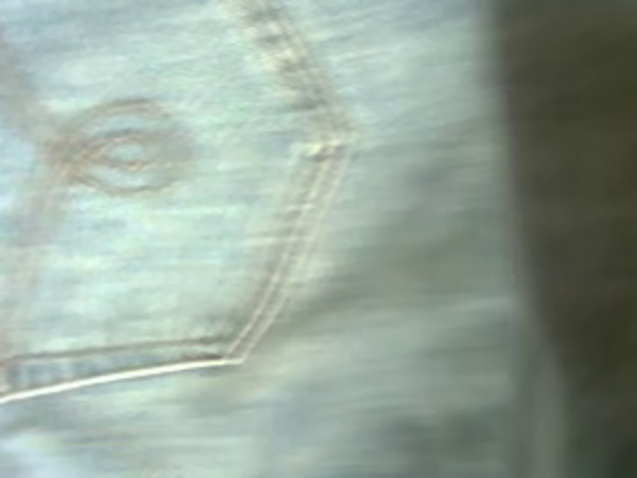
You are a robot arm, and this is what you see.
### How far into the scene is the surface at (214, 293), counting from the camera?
Seen from the camera, the surface at (214, 293) lies at a depth of 21.1 cm.

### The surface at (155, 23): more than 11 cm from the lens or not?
Yes

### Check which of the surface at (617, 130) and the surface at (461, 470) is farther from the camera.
Ranking the surface at (617, 130) and the surface at (461, 470) by depth, the farther comes out as the surface at (461, 470).

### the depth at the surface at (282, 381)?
The depth of the surface at (282, 381) is 20.8 cm.

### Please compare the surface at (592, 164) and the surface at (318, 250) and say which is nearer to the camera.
In the depth comparison of the surface at (592, 164) and the surface at (318, 250), the closer one is the surface at (592, 164).

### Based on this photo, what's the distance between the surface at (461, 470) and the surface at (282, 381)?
The distance from the surface at (461, 470) to the surface at (282, 381) is 5.5 cm.

